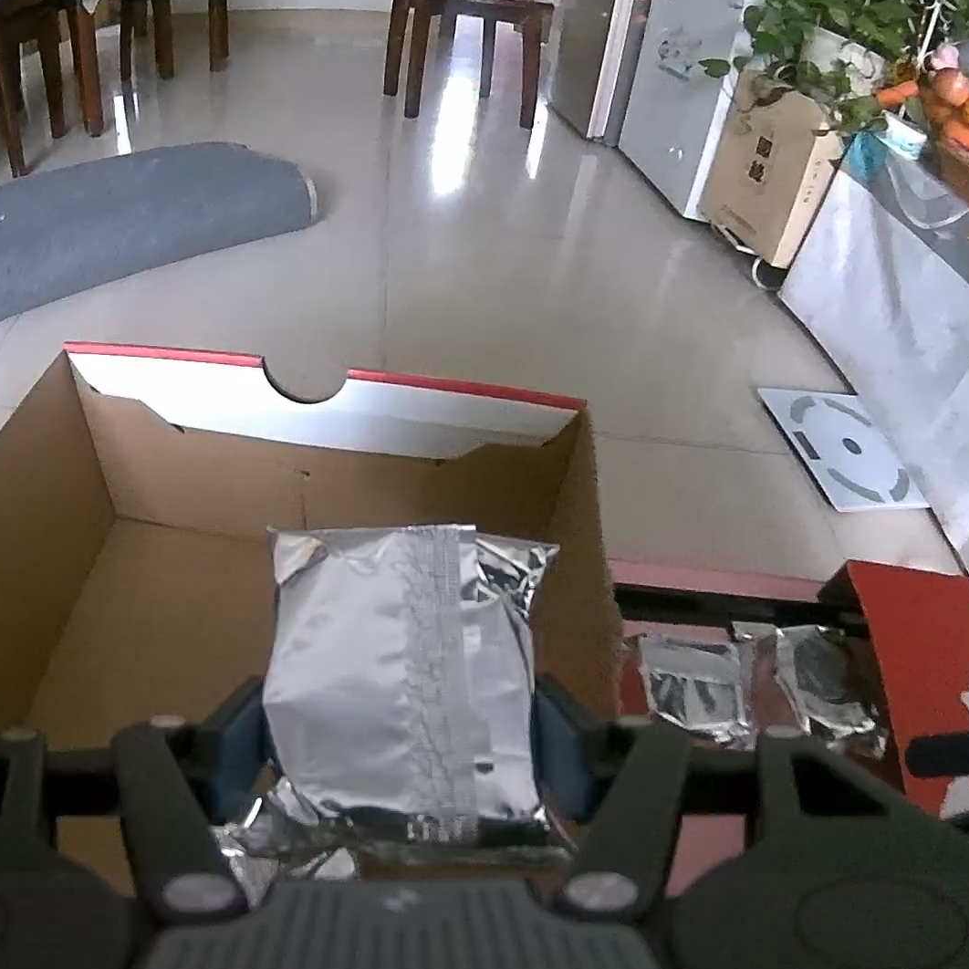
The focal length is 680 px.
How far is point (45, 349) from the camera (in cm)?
88.3
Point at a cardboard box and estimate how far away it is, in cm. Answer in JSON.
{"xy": [776, 163], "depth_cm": 104.9}
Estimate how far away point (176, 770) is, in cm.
8.7
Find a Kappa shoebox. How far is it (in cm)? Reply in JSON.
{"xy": [91, 588], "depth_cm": 33.1}
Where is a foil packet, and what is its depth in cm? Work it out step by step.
Location: (401, 674)
Edges: (263, 690), (532, 693)
Span in pixels = √((532 - 263)² + (693 - 690)²) = 269 px
True span ≈ 5.4 cm
Depth = focal length × true span / span in pixels = 680 × 5.4 / 269 = 13.7 cm
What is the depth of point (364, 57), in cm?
231.0
